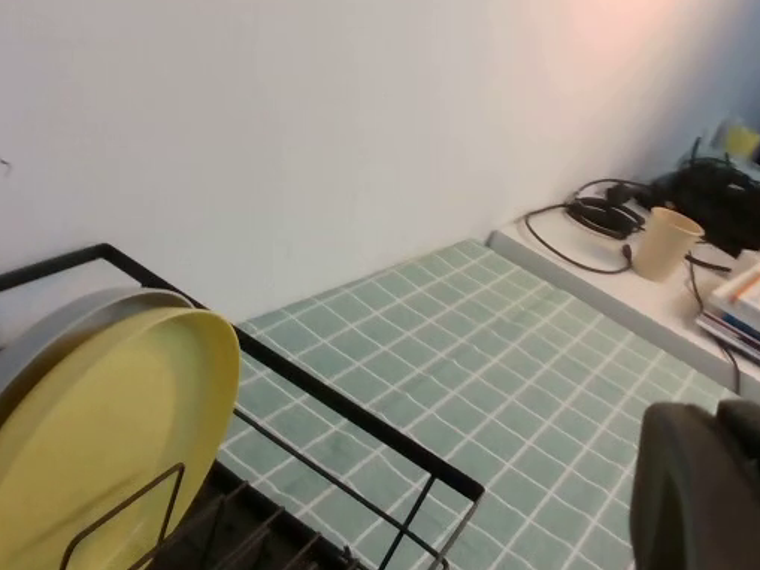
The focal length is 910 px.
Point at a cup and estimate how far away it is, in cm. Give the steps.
Position in the image: (663, 240)
Opposite edges: (646, 278), (681, 215)
Span in the image = √((681 − 646)² + (278 − 215)²) = 72 px
Physical span ≈ 9.3 cm
Depth = focal length × physical span / span in the image = 910 × 9.3 / 72 = 117.5 cm
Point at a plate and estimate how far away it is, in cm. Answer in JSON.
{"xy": [91, 454], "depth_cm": 42.7}
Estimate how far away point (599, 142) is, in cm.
126.6
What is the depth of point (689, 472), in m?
0.094
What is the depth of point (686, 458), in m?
0.097
